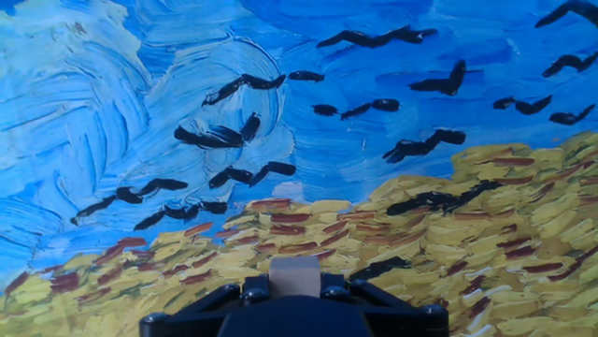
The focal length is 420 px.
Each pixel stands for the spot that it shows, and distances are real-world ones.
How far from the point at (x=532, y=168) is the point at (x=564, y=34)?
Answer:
Best guess: 11.2 centimetres.
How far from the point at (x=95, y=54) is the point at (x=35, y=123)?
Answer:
Best guess: 7.5 centimetres.
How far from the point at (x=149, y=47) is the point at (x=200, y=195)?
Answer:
Best guess: 12.6 centimetres.
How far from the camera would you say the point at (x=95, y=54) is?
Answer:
Estimated at 34.2 centimetres.
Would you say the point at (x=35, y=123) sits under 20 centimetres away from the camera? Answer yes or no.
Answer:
no
